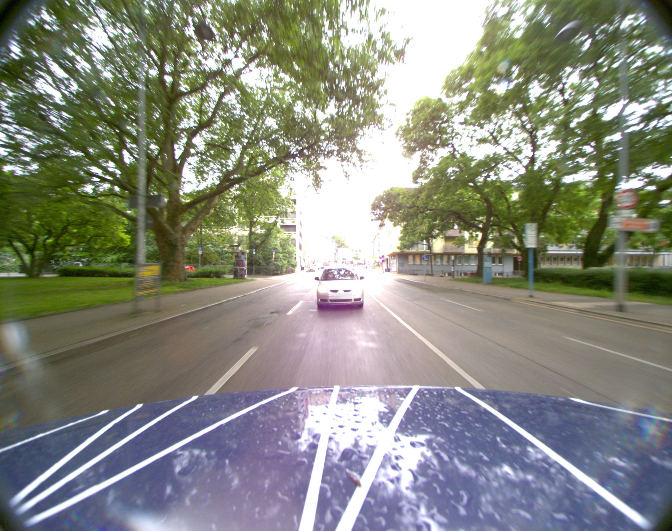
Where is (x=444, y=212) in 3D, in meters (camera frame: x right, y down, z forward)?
(10.01, -5.17, 22.01)

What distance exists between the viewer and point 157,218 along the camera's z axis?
12.9 m

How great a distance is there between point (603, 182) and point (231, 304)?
15679 millimetres

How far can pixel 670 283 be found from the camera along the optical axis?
33.8 feet

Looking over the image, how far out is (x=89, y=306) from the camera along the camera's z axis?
798 centimetres

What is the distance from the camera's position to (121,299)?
31.3ft

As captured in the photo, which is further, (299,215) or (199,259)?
(299,215)

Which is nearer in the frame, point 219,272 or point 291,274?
point 219,272

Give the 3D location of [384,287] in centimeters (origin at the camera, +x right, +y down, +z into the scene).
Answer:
(344, 140, 1733)

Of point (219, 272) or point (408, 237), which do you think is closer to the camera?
point (219, 272)

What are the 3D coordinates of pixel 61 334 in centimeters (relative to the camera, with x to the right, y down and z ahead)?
(-642, 153, 549)

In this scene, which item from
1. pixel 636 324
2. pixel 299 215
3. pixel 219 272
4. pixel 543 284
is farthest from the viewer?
pixel 299 215

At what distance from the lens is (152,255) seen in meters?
36.5

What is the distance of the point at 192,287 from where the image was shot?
13.6m

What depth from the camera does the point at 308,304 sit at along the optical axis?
10.3 metres

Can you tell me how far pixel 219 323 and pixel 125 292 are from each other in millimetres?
7720

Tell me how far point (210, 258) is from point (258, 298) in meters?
27.7

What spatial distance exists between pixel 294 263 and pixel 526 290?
38327 millimetres

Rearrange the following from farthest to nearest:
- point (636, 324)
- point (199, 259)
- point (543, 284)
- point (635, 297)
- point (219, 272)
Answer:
point (199, 259) → point (219, 272) → point (543, 284) → point (635, 297) → point (636, 324)

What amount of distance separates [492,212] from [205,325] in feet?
79.6

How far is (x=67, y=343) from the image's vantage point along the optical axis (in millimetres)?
4853

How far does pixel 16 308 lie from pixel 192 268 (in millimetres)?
23408

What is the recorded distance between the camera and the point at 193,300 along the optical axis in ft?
34.4
